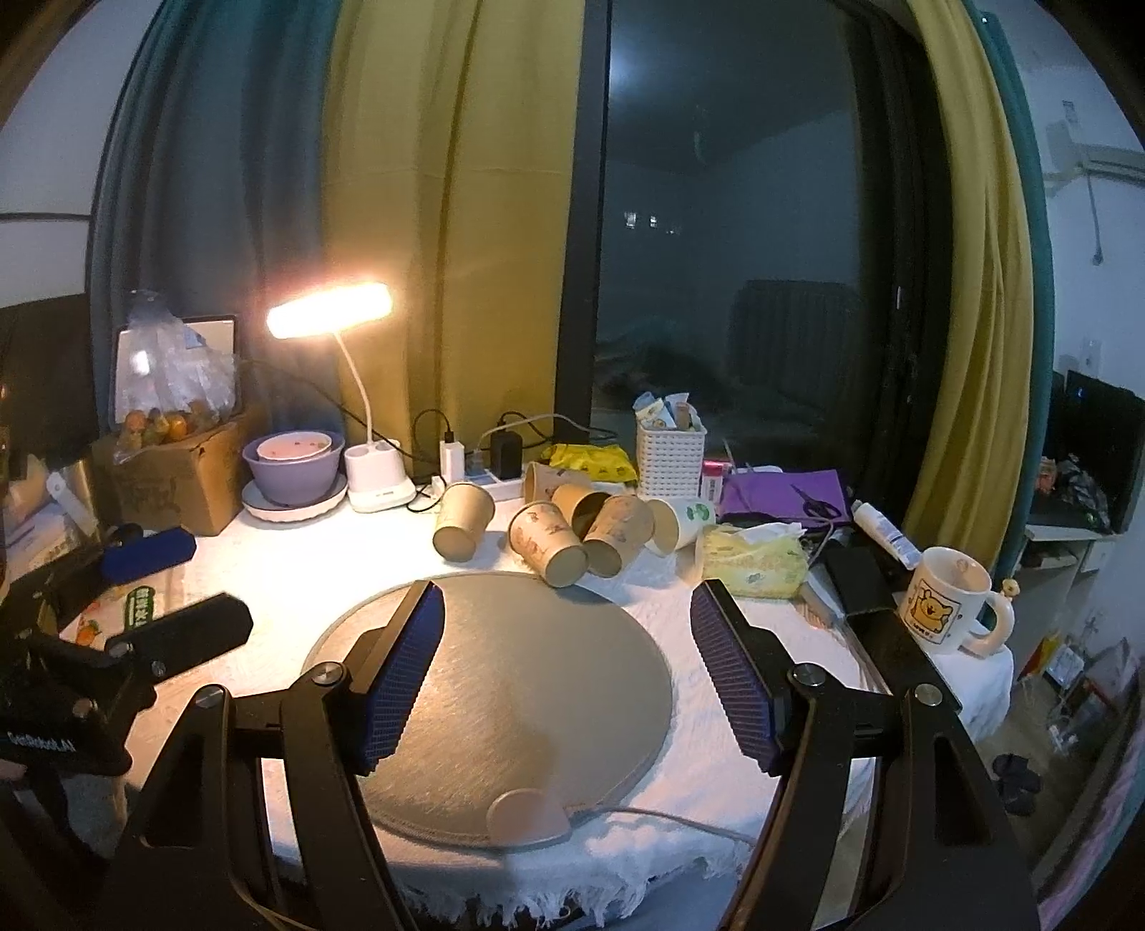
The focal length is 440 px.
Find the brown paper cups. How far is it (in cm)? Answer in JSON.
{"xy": [559, 531], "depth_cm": 46.4}
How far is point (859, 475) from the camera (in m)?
1.011
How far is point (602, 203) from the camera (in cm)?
64.8
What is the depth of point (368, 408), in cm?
60.4
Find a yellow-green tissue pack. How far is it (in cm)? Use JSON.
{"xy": [752, 563], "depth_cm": 43.5}
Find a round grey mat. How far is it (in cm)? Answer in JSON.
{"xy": [516, 681], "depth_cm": 33.3}
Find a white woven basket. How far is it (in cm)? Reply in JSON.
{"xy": [670, 448], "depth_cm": 65.1}
